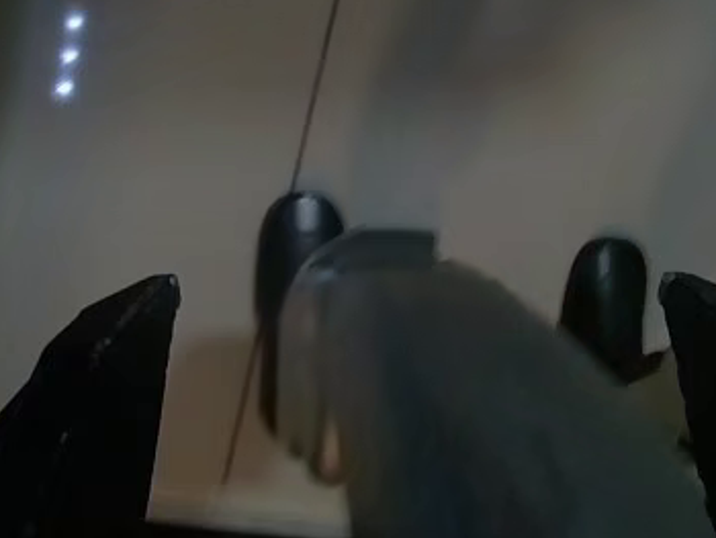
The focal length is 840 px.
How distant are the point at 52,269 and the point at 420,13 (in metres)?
0.328

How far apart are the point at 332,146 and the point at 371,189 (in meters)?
0.044

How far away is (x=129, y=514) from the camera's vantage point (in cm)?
8.5

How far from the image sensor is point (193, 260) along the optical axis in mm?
626

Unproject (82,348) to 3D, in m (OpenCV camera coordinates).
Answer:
(-0.029, 0.008, 0.090)

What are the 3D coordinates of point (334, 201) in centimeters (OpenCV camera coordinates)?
(-1.7, -5.2, 63.7)

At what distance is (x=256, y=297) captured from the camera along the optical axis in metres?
0.640

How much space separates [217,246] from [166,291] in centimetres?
52.2

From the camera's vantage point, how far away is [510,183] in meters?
0.656

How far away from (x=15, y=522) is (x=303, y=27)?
0.570 meters

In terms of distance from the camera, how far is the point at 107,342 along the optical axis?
0.089 meters

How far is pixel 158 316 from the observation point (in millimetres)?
104

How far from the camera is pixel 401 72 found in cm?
62.5

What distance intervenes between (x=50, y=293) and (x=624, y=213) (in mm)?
449

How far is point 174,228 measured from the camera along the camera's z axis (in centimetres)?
61.9

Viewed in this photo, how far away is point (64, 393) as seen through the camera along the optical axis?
84mm

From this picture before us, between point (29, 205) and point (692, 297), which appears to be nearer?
point (692, 297)

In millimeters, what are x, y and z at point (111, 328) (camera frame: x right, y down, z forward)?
(-27, 6, 92)

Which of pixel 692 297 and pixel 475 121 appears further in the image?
pixel 475 121

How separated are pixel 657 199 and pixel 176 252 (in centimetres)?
38.7
